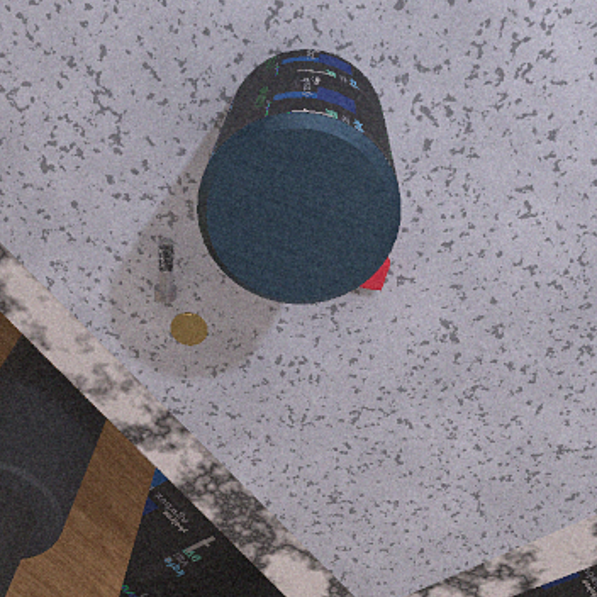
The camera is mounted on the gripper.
From the lens, the bolt at (165, 272) is about 0.40 m away.
distance from the coin at (189, 328) to pixel (280, 239) is roughly 0.16 m
Of the can at (301, 182) and pixel (584, 463), the shallower in depth is the can at (301, 182).
A straight line from the bolt at (165, 272) to the can at (301, 182) would be 0.15 m long.
Seen from the camera, the coin at (189, 328) lies at a depth of 0.43 m.
